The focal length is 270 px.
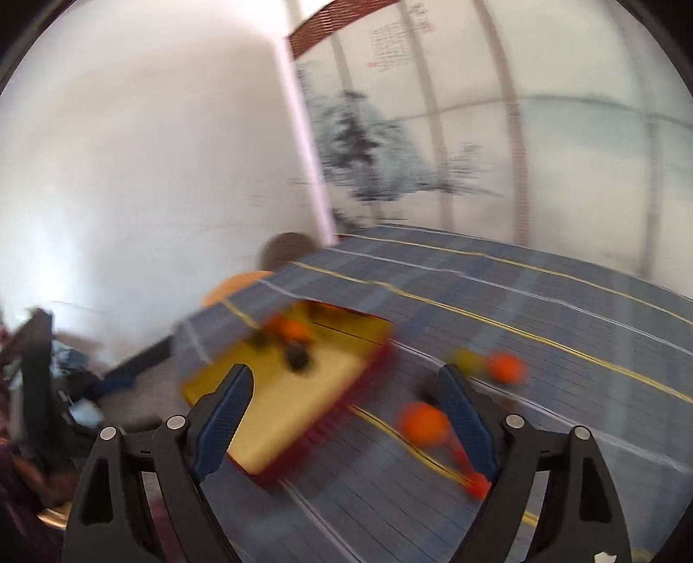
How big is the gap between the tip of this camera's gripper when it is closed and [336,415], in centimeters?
14.7

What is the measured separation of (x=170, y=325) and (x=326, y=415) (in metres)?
1.73

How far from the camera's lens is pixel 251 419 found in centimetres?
27.9

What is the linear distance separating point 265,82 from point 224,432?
6.922 feet

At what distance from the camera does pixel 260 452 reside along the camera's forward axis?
23.5cm

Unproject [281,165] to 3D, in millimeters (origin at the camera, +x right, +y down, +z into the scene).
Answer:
(-453, -923, 1706)

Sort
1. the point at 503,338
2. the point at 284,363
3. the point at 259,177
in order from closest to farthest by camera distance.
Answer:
1. the point at 503,338
2. the point at 284,363
3. the point at 259,177

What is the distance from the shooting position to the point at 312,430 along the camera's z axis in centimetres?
22.4

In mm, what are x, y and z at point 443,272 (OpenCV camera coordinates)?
(194, -44, 496)

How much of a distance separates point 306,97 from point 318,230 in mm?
1042

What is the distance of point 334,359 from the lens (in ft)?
1.14

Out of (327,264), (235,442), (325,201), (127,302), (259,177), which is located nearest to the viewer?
(235,442)

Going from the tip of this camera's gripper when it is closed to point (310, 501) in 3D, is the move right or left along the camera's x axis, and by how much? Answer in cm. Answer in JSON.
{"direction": "left", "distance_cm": 3.1}

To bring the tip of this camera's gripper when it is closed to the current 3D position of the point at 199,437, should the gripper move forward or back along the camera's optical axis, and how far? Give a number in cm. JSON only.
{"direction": "back", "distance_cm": 6.7}

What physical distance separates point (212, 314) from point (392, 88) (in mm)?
1306

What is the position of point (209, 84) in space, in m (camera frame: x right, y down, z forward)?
(-0.892, -1.382, 1.169)

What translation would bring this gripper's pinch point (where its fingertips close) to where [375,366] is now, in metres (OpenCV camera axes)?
(0.034, 0.045, 0.165)

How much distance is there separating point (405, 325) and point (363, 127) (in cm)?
136.5

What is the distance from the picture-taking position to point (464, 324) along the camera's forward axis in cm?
35.1

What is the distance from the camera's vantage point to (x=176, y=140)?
1.20 metres

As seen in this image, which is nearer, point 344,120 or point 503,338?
point 503,338

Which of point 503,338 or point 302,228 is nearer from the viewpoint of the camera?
point 503,338

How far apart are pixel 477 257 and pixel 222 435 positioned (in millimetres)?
575

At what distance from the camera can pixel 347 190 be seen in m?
1.68

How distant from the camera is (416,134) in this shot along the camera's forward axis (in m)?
1.11

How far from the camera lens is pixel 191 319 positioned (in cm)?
54.3
